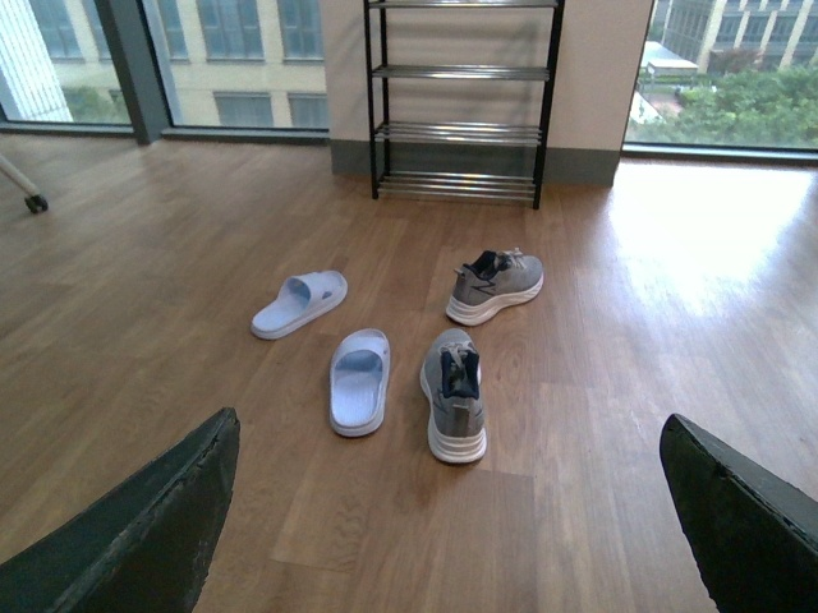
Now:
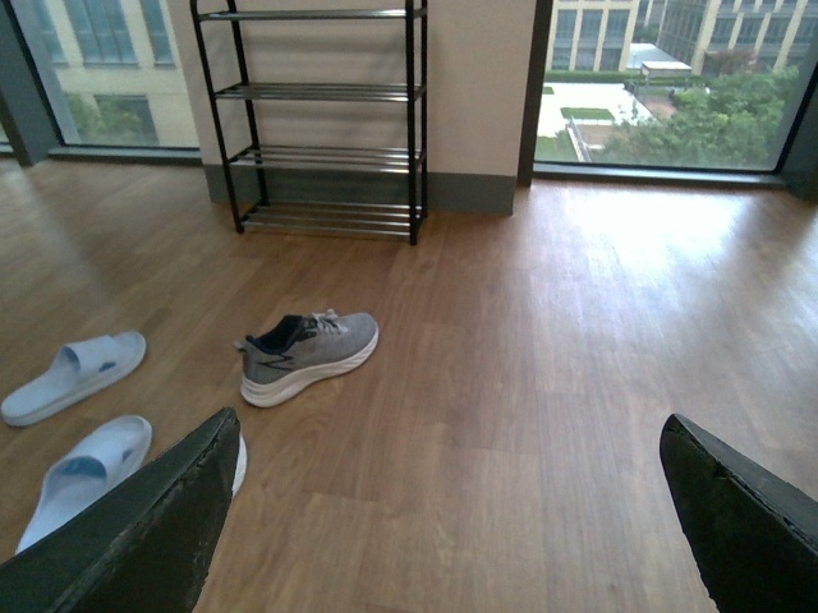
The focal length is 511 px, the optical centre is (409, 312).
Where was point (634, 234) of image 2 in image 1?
[639, 233]
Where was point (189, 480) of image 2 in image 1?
on the gripper
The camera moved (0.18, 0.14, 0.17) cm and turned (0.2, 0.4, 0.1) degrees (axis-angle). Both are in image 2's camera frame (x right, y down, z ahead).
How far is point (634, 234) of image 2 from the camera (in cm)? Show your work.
Match in image 1: (639, 233)
Lens distortion: small
Without the rotation = (639, 233) rotated by (-0.2, -0.4, -0.1) degrees = (634, 235)
Disparity in y = 235 - 234 = 1 px, too small to triangulate
Estimated depth ≈ 138.2 cm
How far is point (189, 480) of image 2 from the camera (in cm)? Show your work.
Match in image 1: it moves with the camera, so can't triangulate
Estimated depth ≈ 7.9 cm
